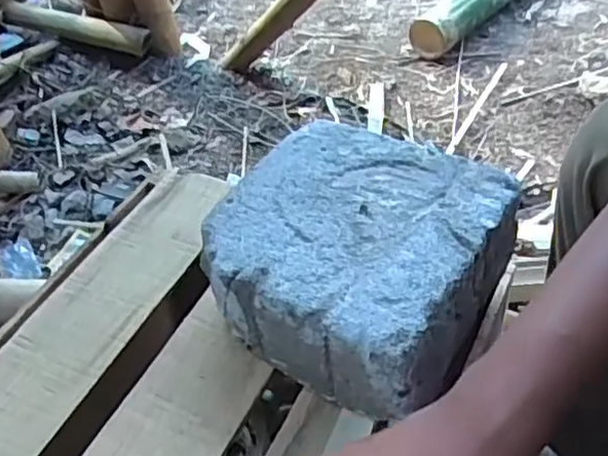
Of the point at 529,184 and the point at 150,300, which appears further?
the point at 529,184

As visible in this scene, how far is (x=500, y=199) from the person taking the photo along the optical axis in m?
0.493

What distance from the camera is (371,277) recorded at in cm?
44.8

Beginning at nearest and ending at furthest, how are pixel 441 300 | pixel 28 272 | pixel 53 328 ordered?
pixel 441 300
pixel 53 328
pixel 28 272

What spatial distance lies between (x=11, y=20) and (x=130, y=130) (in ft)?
1.739

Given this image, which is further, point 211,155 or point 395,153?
point 211,155

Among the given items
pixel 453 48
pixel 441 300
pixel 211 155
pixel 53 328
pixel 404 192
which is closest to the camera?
pixel 441 300

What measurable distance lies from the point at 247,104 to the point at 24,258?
527 millimetres

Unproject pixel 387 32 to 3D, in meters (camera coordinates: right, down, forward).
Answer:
(0.193, -0.453, 1.593)

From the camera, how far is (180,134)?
132.3cm

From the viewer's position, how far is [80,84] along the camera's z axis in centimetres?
147.9

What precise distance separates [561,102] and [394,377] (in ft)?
3.476

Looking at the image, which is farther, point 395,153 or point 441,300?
point 395,153

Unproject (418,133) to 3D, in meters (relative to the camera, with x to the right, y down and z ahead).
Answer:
(0.217, -0.180, 1.307)

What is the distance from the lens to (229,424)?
0.488m

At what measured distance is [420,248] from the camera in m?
0.461

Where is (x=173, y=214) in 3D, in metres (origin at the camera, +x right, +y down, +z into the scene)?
(-0.126, -0.013, 0.655)

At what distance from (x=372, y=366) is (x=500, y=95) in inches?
41.38

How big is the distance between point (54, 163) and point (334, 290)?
977 mm

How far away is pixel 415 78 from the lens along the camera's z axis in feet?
4.665

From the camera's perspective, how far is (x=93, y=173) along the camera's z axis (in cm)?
126.2

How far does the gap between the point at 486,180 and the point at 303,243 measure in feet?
0.471

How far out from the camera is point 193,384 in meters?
0.513
